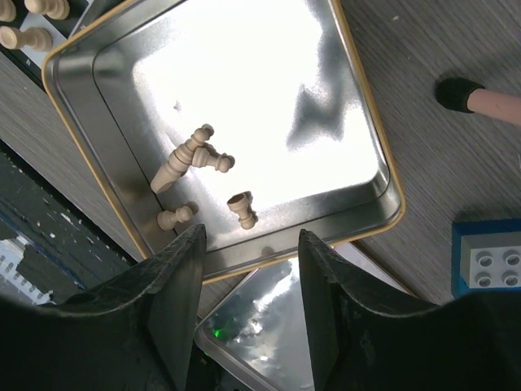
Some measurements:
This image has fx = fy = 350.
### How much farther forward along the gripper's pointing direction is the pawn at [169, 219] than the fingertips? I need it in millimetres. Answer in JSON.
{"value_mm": 87}

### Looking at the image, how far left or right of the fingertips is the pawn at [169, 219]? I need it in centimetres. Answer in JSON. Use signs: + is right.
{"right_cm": -6.9}

